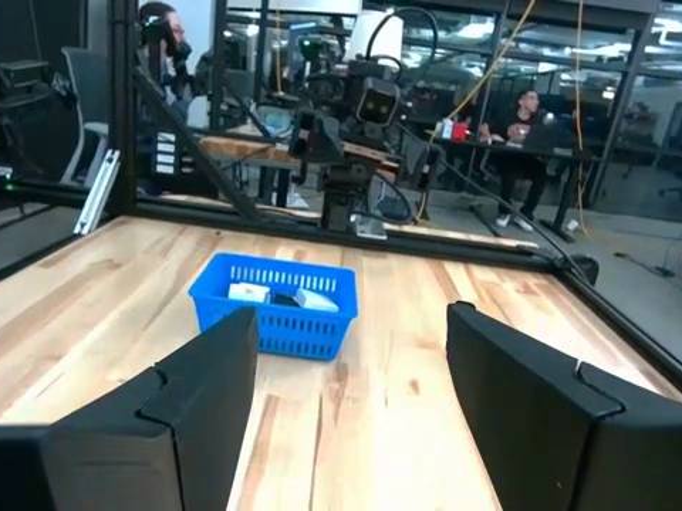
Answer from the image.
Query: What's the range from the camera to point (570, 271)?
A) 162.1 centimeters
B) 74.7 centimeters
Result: B
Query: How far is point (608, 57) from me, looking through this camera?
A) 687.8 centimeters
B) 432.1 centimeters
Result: B
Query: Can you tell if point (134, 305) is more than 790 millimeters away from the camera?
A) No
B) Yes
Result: A
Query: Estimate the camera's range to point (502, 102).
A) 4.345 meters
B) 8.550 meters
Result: A
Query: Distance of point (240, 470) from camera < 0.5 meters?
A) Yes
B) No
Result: A
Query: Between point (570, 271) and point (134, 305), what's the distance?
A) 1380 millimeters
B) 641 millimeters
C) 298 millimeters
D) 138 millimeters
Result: B
